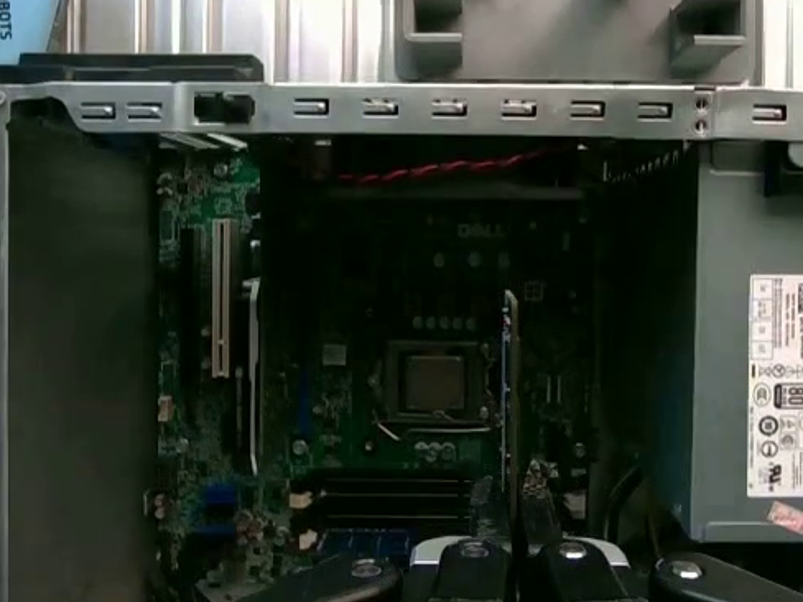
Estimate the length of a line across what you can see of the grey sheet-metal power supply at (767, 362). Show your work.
True size ≈ 12.7 cm
Edges: (767, 176), (767, 540)
Apparent size = 540 − 176 = 364 px
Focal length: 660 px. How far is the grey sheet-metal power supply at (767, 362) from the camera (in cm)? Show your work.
Distance from the camera = focal length × true size / apparent size = 660 × 12.7 / 364 = 23.0 cm
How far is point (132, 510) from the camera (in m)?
0.34
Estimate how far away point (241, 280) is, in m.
0.35
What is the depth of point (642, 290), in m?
0.30
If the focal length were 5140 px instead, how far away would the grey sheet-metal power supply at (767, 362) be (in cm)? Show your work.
Distance from the camera = focal length × true size / apparent size = 5140 × 12.7 / 364 = 179.3 cm
